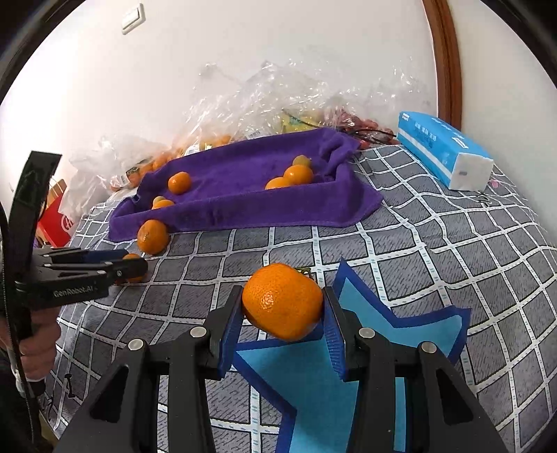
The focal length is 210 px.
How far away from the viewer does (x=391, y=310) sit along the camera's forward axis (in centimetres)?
12.4

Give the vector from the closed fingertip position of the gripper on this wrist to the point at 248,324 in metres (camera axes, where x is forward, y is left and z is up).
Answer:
(0.013, 0.026, -0.025)

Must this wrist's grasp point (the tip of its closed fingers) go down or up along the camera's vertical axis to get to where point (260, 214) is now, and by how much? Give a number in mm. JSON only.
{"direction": "up", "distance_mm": 59}

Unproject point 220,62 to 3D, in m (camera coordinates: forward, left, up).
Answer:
(0.369, 0.148, 0.416)

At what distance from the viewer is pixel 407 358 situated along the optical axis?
0.204 ft

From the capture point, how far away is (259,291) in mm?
101

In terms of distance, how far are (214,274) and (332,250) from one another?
0.104 meters

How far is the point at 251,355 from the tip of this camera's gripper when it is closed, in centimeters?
4.3

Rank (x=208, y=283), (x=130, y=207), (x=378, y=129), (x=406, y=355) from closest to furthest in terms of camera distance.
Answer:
(x=406, y=355) < (x=208, y=283) < (x=130, y=207) < (x=378, y=129)

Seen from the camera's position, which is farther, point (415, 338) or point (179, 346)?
point (415, 338)

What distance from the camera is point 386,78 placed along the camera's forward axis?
0.349 meters

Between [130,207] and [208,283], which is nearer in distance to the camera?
[208,283]

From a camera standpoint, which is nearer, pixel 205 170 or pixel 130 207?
pixel 130 207

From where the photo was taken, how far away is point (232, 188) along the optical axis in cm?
29.5

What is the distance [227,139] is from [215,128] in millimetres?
42

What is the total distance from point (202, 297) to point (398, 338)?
5.91 inches

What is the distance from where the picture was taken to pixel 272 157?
13.84 inches

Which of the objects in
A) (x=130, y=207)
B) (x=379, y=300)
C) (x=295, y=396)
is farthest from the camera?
(x=130, y=207)

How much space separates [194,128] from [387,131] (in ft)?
1.375

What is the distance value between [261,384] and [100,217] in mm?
474

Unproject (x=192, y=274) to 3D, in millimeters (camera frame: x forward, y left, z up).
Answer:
(187, 85, -35)

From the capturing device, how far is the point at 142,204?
0.966ft

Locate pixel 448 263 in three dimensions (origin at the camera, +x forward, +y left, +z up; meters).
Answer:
(0.133, -0.132, -0.021)

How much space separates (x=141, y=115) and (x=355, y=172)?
0.595 metres

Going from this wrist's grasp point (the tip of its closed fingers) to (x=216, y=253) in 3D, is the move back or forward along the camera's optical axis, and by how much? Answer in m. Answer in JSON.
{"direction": "forward", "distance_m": 0.078}

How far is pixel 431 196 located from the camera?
19.3 cm

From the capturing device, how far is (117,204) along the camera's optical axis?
0.376m
